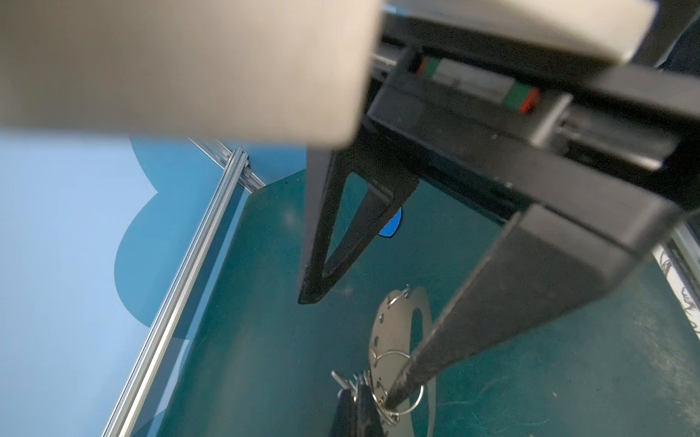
**Question:** Is it point (225,194) or point (507,111) that's closer to the camera?
**Answer:** I'd say point (507,111).

**Question:** Quick one: depth of point (178,389)? I need it in mm.
**Answer:** Maybe 467 mm.

**Question:** Distance of point (178,389) relative to point (289,406)? I need it in mm.
**Answer:** They're about 283 mm apart.

**Question:** Is the camera closer to point (289,406) than to point (158,402)? Answer yes or no.
**Answer:** Yes.

**Question:** Quick one: depth of point (270,332)? I need it in mm.
**Answer:** Maybe 424 mm.

**Question:** Please compute the straight-line distance between point (225,194) and point (158,402). I need it in mm.
**Answer:** Just about 405 mm.

